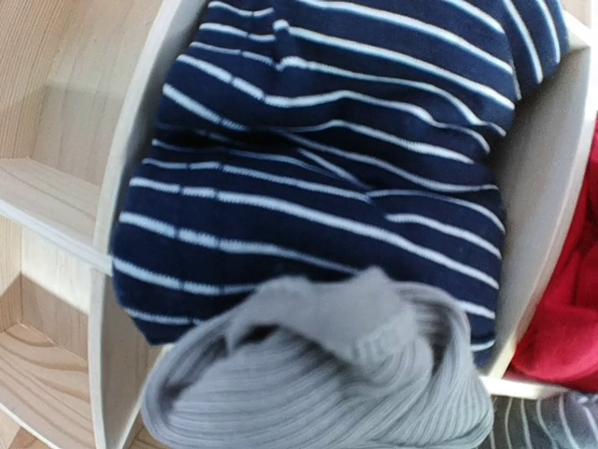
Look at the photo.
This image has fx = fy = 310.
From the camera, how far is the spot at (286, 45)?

The depth is 4.5cm.

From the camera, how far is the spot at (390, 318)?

The depth is 3.6cm.

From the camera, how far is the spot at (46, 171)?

The depth is 9.1cm.

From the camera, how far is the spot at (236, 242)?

The depth is 4.3cm.

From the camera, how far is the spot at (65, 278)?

The depth is 10.8cm.

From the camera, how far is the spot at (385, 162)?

The depth is 5.5cm.

